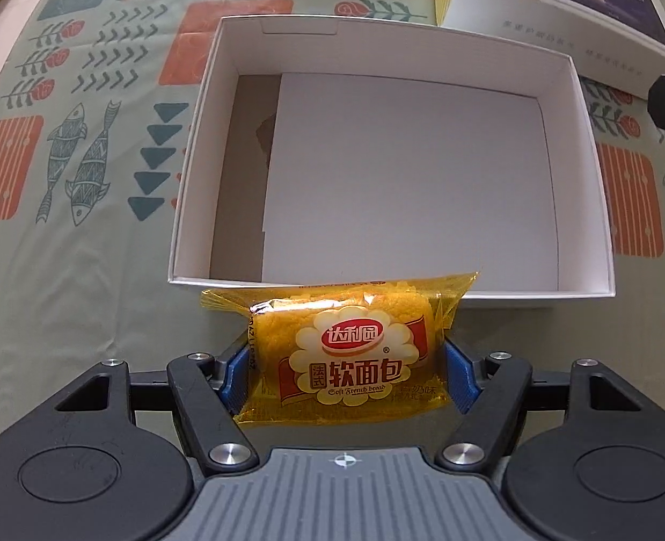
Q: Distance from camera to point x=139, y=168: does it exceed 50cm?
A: No.
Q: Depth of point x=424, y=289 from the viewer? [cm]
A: Around 13.1cm.
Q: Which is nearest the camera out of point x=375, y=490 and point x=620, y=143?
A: Point x=375, y=490.
